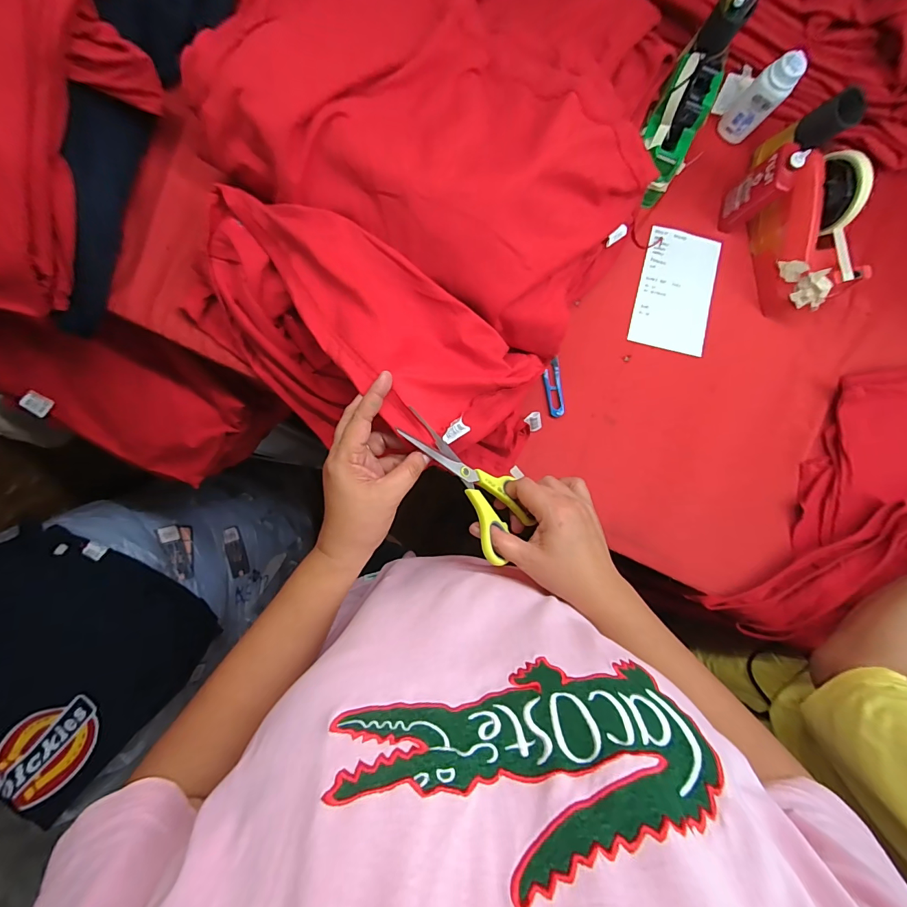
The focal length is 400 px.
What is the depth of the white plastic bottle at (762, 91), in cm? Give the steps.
Edge pixels: (720, 138), (805, 53)
Real span ≈ 15.5 cm
Span in the image = √((805 − 720)² + (138 − 53)²) = 120 px
Distance = focal length × real span ÷ span in the image = 400 × 15.5 ÷ 120 = 51.7 cm
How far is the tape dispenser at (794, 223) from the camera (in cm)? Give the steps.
Edge pixels: (814, 150), (814, 310)
Real span ≈ 20.6 cm
Span in the image = 310 − 150 = 160 px
Distance = focal length × real span ÷ span in the image = 400 × 20.6 ÷ 160 = 51.5 cm
